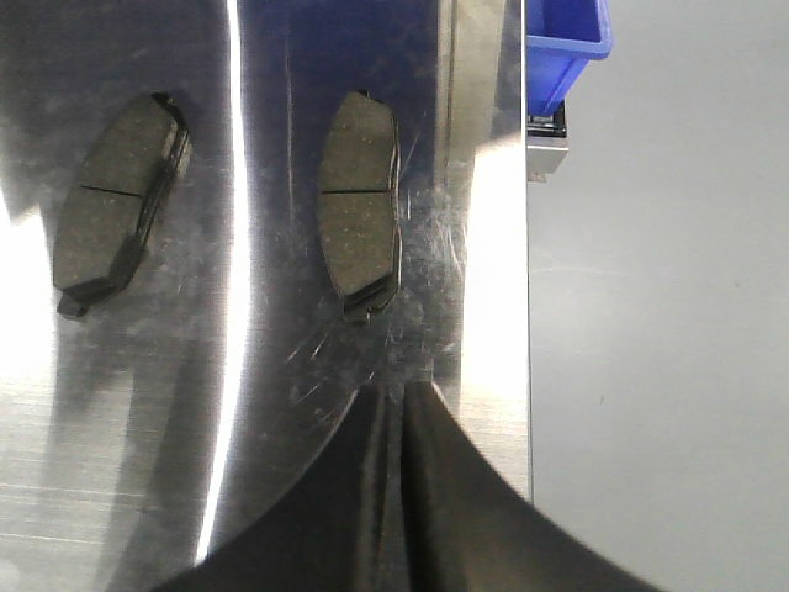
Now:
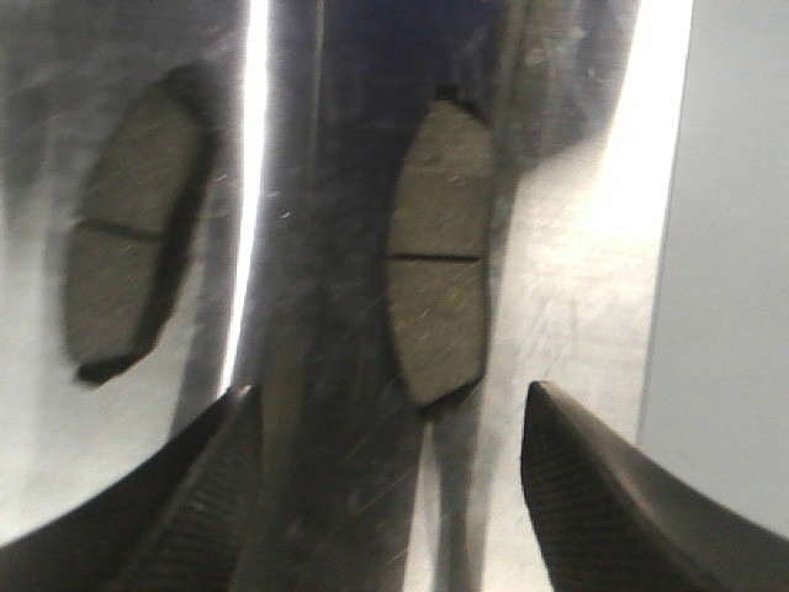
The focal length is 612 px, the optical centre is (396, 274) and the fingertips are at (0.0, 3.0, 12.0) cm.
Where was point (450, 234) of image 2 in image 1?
[363, 174]
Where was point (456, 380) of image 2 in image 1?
[373, 275]
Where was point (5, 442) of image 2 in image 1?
out of view
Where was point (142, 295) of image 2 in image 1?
[121, 233]
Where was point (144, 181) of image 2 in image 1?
[130, 156]
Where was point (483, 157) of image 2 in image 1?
[385, 124]
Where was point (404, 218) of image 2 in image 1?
[329, 165]
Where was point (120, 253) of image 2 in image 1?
[106, 204]
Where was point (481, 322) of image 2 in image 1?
[390, 233]
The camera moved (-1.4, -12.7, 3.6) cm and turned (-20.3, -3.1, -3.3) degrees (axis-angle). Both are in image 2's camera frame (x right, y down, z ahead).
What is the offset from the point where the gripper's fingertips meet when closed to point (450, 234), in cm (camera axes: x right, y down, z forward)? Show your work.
In image 1: (363, 174)
Lens distortion: small
Without the rotation = (363, 174) rotated by (20.3, 3.1, 3.3) degrees = (408, -74)
Shift in y = -74 - 234 = -308 px
Pixels from centre = -74 - 274 = -348 px
Depth = (focal length * move down - pixels from centre * move ahead) / shift = (612 * (-12.7) - (-348) * 3.6) / (-308) = (-7772.4 - (-1252.8)) / (-308) = -6519.6 / (-308) = 21.2 cm
Right of the camera = (x - centre x) * depth / focal length = (450 - 396) * 21.2 / 612 = 1.9 cm
Down from the camera = (y - centre y) * depth / focal length = (234 - 274) * 21.2 / 612 = -1.4 cm
Offset = (right, down, depth) - fingertips = (1.9, -1.4, 21.2) - (0.0, 3.0, 12.0) = (1.9, -4.4, 9.2) cm
If I closed now, would that point be between the fingertips? no
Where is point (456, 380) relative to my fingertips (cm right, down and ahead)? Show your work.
In image 1: (373, 275)
Lens distortion: small
Without the rotation = (373, 275) rotated by (20.3, 3.1, 3.3) degrees = (413, 48)
Shift in y = 48 - 380 = -332 px
Pixels from centre = 48 - 274 = -226 px
Depth = (focal length * move down - pixels from centre * move ahead) / shift = (612 * (-12.7) - (-226) * 3.6) / (-332) = (-7772.4 - (-813.6)) / (-332) = -6958.8 / (-332) = 21.0 cm
Right of the camera = (x - centre x) * depth / focal length = (456 - 396) * 21.0 / 612 = 2.1 cm
Down from the camera = (y - centre y) * depth / focal length = (380 - 274) * 21.0 / 612 = 3.6 cm
Offset = (right, down, depth) - fingertips = (2.1, 3.6, 21.0) - (0.0, 3.0, 12.0) = (2.1, 0.6, 9.0) cm
If I closed now, would that point be between the fingertips? no
